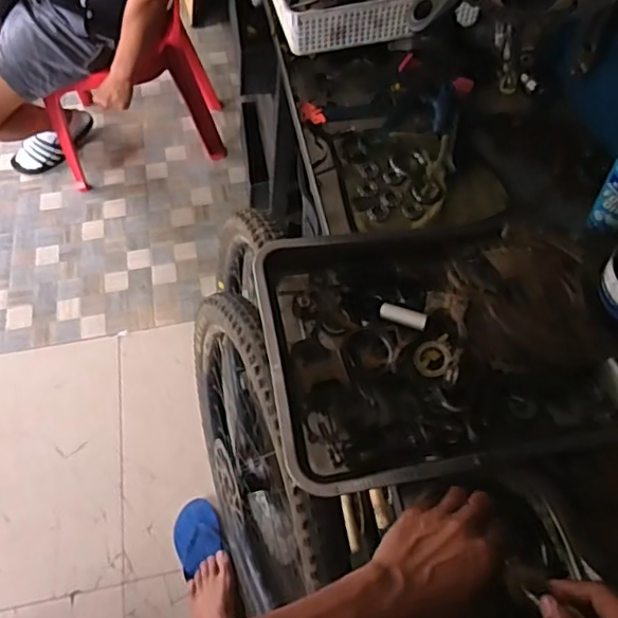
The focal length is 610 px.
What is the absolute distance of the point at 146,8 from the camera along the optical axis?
4.510 feet

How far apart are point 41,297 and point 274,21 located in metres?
1.14

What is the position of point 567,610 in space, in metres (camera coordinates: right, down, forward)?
(0.203, 0.231, 0.511)

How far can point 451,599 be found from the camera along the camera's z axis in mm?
523

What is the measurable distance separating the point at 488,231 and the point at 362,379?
24.7 cm

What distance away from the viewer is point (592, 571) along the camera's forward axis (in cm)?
63.2

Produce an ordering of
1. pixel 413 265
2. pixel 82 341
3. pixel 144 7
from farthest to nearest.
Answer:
1. pixel 82 341
2. pixel 144 7
3. pixel 413 265

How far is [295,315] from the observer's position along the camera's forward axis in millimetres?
727

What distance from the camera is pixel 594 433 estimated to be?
0.68 m

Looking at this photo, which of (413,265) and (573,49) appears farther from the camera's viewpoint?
(573,49)

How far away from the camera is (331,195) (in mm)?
846

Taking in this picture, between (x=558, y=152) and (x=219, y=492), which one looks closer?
(x=558, y=152)

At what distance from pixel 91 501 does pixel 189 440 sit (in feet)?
0.84

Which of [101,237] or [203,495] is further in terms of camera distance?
[101,237]

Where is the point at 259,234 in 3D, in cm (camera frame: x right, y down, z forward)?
(-8.7, -13.8, 105.8)

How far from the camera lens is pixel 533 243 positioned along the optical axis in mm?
749

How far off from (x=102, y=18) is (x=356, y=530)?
1.31m

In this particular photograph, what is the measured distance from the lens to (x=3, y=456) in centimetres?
153.9

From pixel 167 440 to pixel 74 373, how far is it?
323 millimetres

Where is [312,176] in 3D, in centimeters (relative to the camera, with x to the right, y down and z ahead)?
(0.5, -19.7, 86.0)

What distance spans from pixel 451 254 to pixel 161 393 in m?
1.04

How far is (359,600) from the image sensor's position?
0.49m

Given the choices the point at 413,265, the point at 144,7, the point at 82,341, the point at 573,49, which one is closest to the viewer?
the point at 413,265
